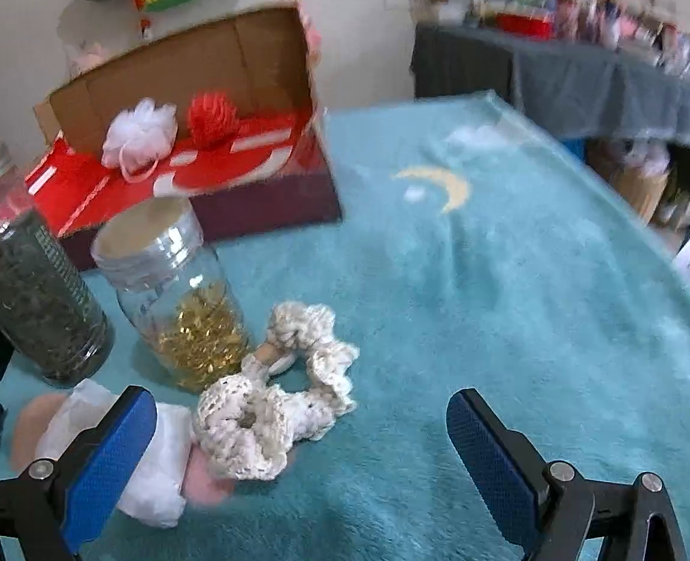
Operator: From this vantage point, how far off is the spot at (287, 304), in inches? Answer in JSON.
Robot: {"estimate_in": 5.7}
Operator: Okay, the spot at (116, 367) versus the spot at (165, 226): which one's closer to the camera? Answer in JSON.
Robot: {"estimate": "spot at (165, 226)"}
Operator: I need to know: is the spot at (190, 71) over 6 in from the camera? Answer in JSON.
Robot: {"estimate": true}
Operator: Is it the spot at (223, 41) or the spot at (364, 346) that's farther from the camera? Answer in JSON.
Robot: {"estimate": "spot at (223, 41)"}
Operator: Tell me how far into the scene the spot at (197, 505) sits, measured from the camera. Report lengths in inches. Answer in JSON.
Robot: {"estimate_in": 4.3}
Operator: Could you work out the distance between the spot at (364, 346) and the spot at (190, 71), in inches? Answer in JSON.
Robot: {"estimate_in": 15.3}
